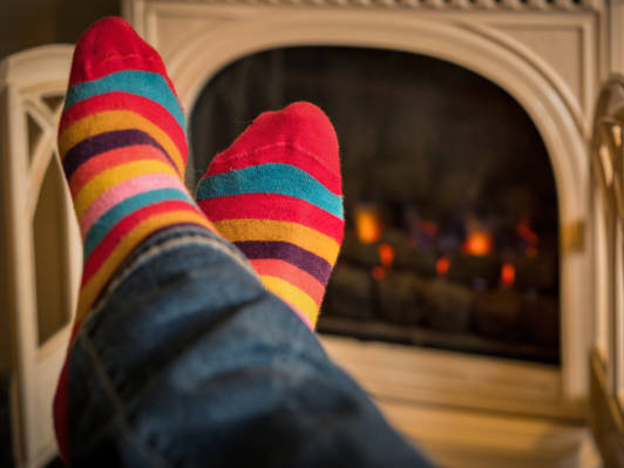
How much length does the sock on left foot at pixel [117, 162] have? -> approx. 264 mm
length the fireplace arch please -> approx. 449 mm
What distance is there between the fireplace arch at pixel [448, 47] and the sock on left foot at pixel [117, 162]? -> approx. 517 mm
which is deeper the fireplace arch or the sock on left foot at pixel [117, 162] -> the fireplace arch
